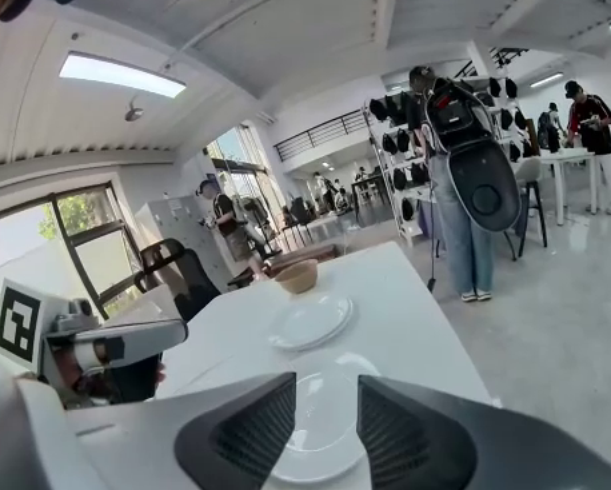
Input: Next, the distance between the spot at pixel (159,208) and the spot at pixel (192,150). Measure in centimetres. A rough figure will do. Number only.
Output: 146
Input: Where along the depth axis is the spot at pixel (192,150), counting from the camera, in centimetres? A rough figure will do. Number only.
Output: 336
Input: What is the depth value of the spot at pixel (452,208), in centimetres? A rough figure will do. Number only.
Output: 95
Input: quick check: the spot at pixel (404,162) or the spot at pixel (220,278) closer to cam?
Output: spot at pixel (404,162)
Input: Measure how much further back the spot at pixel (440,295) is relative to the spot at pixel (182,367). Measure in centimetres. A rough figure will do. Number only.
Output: 93
